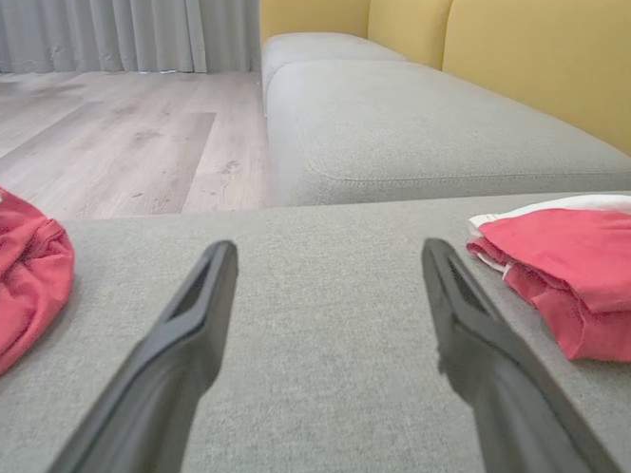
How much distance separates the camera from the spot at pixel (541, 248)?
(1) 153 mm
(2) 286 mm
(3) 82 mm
2
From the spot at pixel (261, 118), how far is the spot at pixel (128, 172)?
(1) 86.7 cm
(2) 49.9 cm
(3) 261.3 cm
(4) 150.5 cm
1
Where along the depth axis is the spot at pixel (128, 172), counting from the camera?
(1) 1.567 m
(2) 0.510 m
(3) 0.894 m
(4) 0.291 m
1
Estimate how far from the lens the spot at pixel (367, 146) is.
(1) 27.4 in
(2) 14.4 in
1
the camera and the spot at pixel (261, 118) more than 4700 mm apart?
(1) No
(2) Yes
1
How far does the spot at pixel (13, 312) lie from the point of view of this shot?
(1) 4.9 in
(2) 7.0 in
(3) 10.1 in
3
